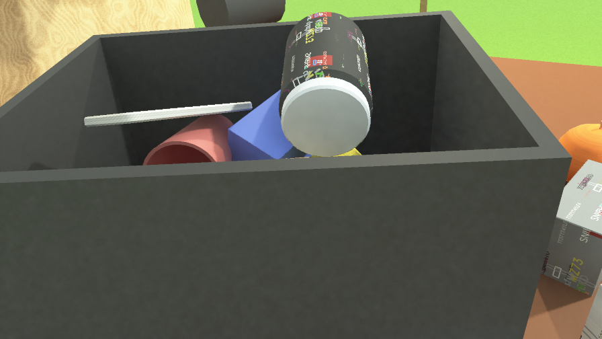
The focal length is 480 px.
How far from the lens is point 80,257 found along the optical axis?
1.046 feet

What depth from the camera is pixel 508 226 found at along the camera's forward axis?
29.0 cm

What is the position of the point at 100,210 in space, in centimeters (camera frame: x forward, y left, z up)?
(29.6, 12.5, -2.5)

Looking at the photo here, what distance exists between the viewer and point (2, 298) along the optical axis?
0.345m

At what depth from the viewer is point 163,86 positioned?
561mm

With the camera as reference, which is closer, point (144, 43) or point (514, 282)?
point (514, 282)

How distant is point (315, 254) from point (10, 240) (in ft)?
0.659

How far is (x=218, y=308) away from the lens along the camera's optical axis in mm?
342

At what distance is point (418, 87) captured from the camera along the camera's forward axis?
549 millimetres

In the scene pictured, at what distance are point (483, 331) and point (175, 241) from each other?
22.7 cm

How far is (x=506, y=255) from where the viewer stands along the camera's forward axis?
303 millimetres

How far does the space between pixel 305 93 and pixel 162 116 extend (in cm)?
11.4

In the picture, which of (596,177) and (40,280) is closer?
(40,280)

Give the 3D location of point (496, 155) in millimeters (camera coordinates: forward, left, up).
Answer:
(270, -111, 8)

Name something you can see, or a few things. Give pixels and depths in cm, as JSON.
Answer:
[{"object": "phone", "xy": [164, 114], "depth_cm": 37.8}, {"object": "jar", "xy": [325, 86], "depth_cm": 36.7}]

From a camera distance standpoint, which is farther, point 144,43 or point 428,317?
point 144,43

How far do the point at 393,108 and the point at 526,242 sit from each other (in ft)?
0.966

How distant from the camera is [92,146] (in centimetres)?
50.5
